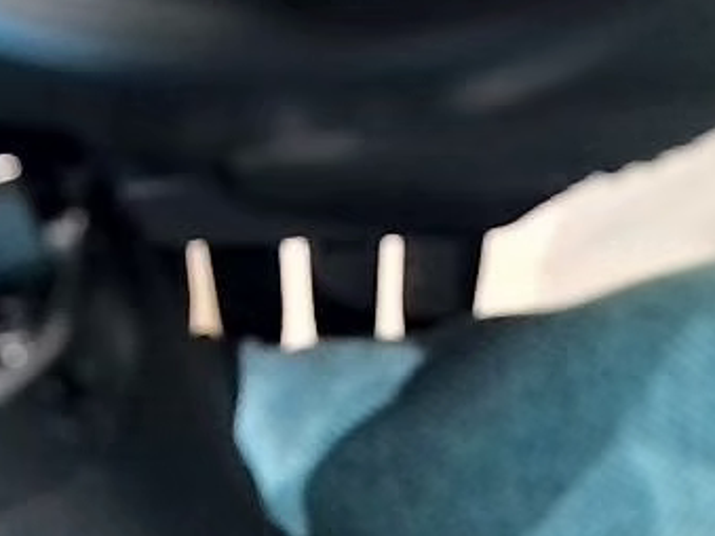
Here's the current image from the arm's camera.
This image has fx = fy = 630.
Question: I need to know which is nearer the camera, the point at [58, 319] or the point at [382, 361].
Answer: point at [58, 319]

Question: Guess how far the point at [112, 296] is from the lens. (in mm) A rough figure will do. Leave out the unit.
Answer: 66

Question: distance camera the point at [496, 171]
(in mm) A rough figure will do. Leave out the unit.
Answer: 71

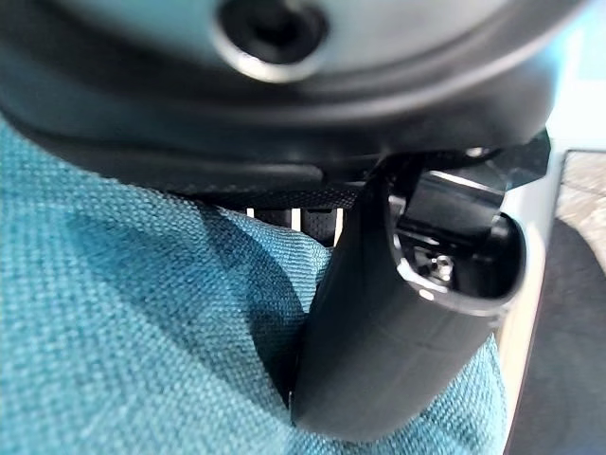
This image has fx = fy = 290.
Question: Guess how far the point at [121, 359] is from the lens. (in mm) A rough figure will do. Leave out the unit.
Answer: 60

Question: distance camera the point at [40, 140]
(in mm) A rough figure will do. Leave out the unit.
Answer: 64

